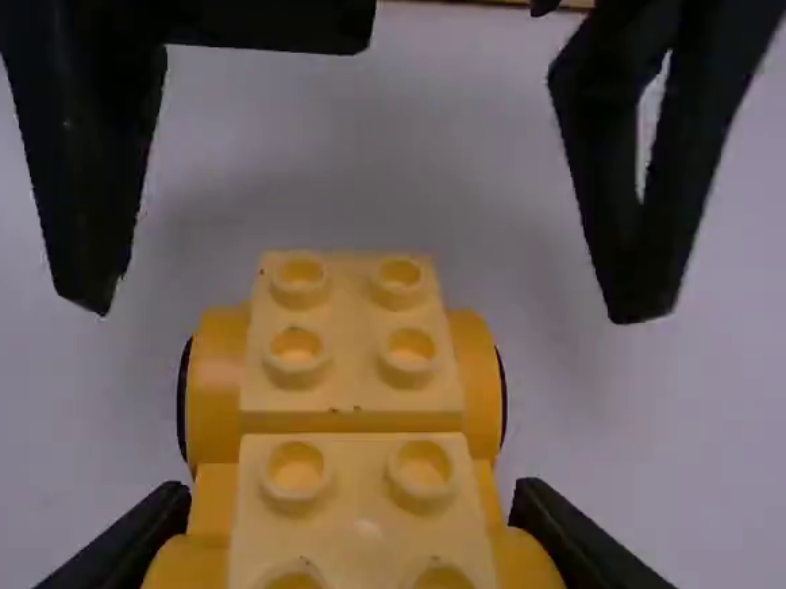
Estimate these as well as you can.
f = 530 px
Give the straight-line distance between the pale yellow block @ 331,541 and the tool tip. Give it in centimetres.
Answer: 2.7
